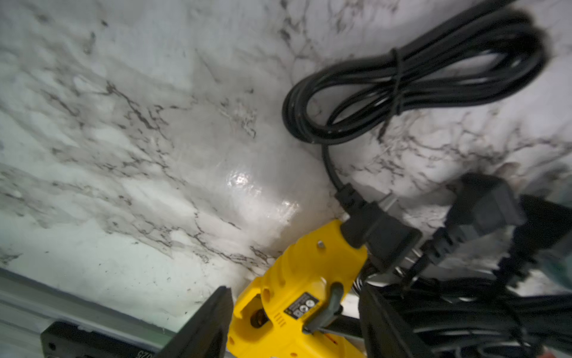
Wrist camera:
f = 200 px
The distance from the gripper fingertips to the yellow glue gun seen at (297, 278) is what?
roughly 0.3in

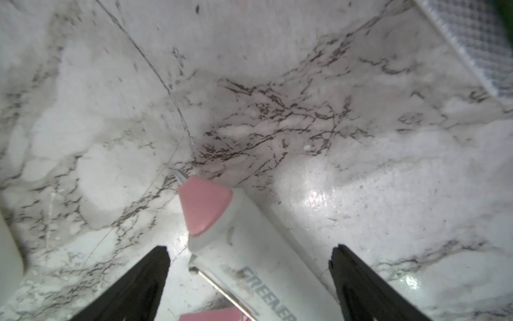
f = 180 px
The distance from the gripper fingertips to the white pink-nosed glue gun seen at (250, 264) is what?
roughly 0.2in

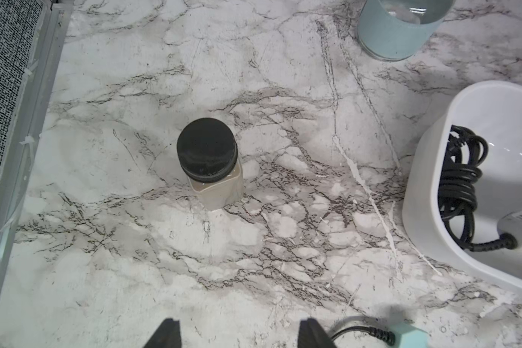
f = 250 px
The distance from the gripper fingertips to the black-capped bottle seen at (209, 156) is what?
roughly 4.2in

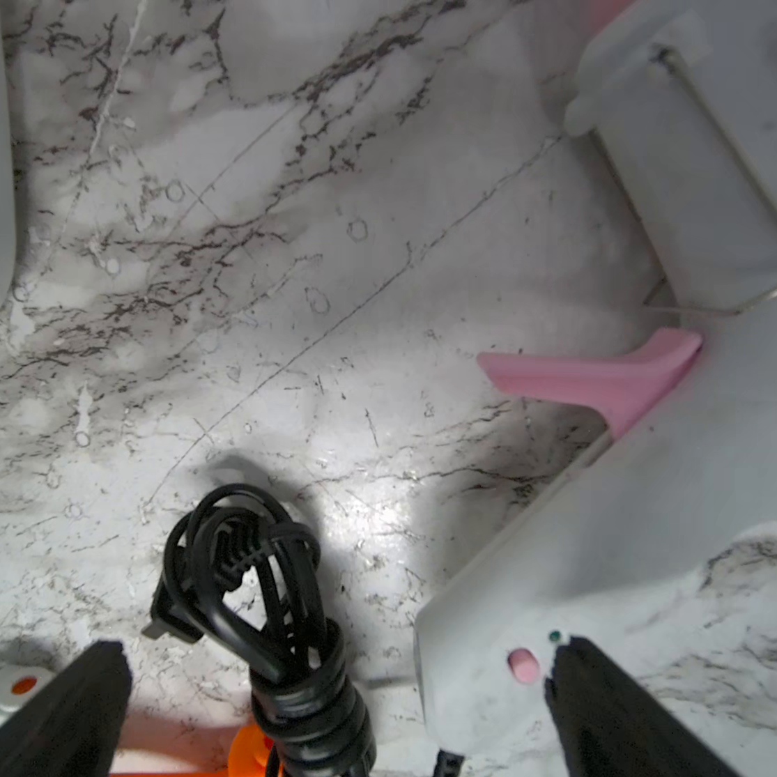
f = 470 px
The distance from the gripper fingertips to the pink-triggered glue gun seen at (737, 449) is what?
roughly 3.7in

